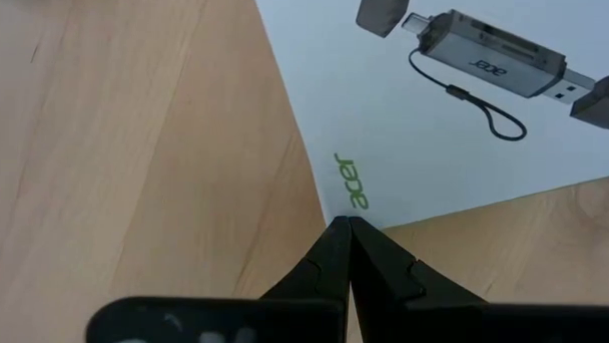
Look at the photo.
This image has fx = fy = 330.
(1) What's the camera depth reading for the spot at (44, 116)?
Solution: 0.118 m
(2) camera to the flat white printed packet near (456, 102) distance pls
Solution: 0.095 m
(3) Is the spot at (498, 23) less than 0.19 m away from where the picture was taken? Return a boolean.
Solution: true
(4) Please determine whether the spot at (173, 287) is closer to the camera than the spot at (415, 146). Return a boolean.
Solution: false
(5) What's the camera depth reading for the spot at (8, 250)?
Solution: 0.123 m
(6) Estimate the distance between the camera and the spot at (488, 249).
Solution: 0.111 m
(7) How far does the spot at (498, 23) sit from the flat white printed packet near (456, 102)?
Solution: 0.025 m
